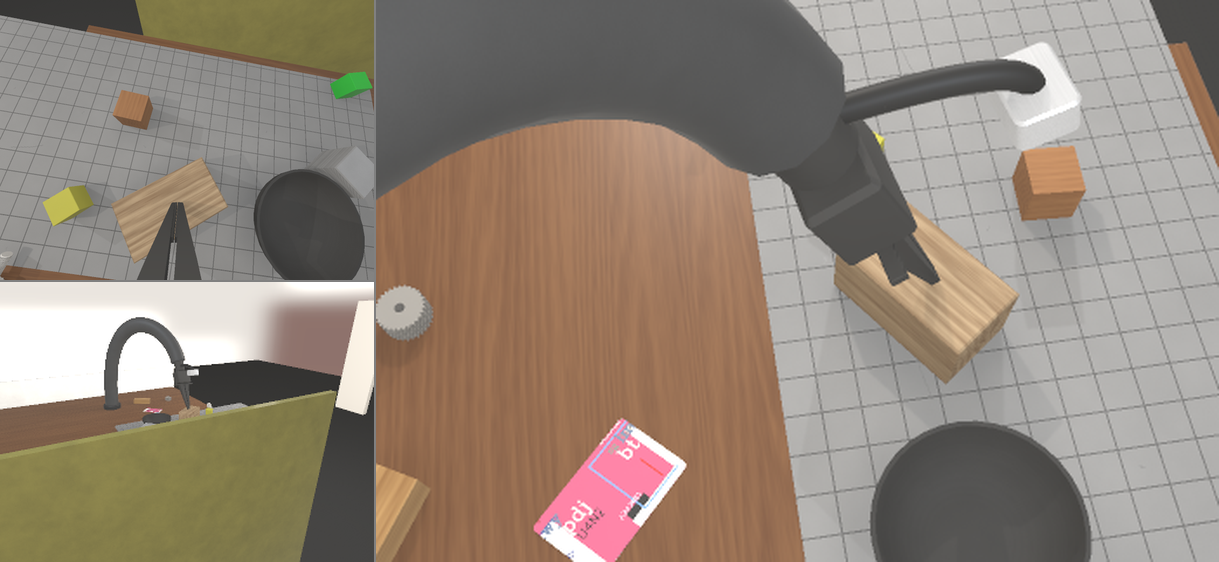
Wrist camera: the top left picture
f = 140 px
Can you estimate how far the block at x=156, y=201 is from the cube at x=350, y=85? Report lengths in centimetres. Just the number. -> 33.8
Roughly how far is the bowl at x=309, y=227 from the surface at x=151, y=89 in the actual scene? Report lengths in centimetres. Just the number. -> 30.3
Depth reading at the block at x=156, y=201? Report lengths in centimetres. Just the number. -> 14.5
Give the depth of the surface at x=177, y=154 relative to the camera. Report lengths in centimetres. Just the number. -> 21.2
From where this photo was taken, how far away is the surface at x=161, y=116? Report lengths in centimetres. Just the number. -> 22.4
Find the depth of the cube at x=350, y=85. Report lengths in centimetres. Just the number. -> 23.1
